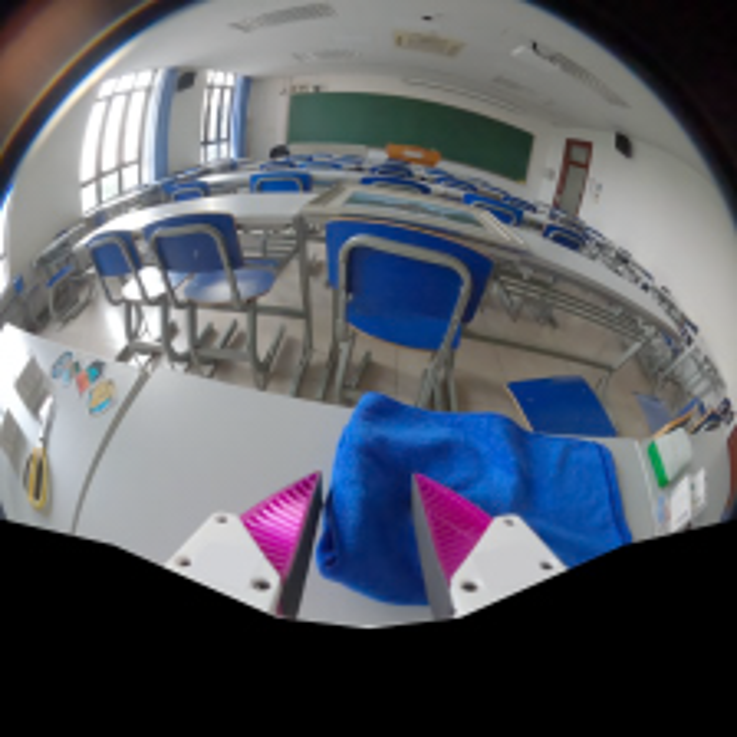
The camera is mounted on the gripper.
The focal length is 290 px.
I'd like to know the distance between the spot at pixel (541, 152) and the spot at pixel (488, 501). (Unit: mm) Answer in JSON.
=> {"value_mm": 7440}
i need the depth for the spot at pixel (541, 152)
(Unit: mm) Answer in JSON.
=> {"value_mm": 4143}
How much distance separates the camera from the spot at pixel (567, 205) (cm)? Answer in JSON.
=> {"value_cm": 420.7}
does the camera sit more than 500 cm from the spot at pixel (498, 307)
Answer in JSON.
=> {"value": false}
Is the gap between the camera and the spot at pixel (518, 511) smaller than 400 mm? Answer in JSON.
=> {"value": true}
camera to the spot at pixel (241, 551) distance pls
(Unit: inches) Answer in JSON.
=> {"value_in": 2.9}
